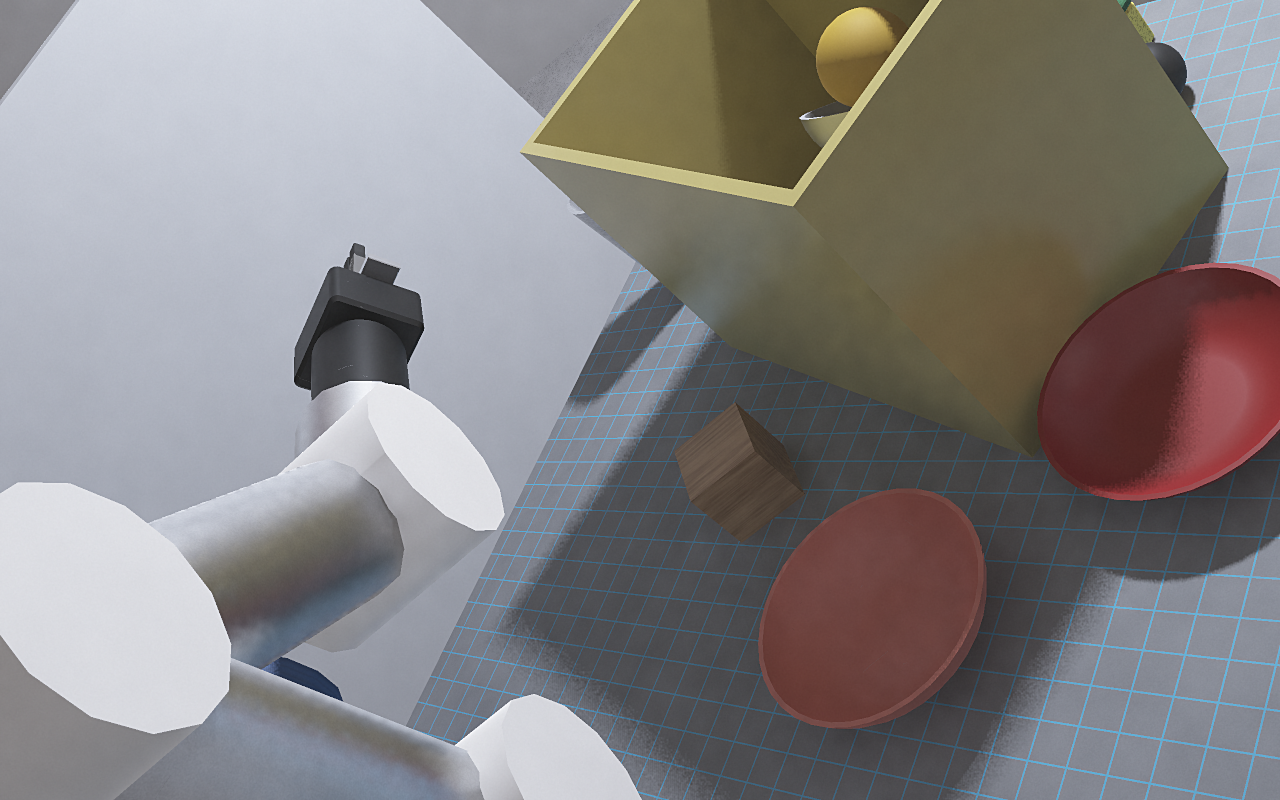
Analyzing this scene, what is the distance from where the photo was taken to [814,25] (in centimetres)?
93.0

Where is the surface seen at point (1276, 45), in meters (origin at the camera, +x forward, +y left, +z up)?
(0.806, -0.369, 0.206)

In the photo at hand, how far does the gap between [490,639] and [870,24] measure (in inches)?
19.81

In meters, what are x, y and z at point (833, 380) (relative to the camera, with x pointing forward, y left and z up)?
(0.893, -0.124, 0.013)

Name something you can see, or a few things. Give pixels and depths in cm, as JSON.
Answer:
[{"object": "ball", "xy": [856, 50], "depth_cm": 76.9}]

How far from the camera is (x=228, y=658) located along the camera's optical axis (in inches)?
17.52

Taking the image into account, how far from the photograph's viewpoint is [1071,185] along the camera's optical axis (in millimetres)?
721

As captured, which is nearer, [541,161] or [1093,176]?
[1093,176]

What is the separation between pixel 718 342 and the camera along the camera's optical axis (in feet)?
3.34

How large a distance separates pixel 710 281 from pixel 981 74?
0.801ft

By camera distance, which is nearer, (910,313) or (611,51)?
(910,313)

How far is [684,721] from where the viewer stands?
32.27 inches

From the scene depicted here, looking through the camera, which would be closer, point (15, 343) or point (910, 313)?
point (910, 313)

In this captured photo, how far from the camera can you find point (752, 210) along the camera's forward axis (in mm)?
682

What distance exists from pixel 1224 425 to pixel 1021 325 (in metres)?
0.11

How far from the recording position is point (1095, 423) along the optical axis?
2.385ft

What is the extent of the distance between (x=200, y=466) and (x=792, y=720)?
0.57 meters

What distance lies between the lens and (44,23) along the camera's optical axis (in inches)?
129.68
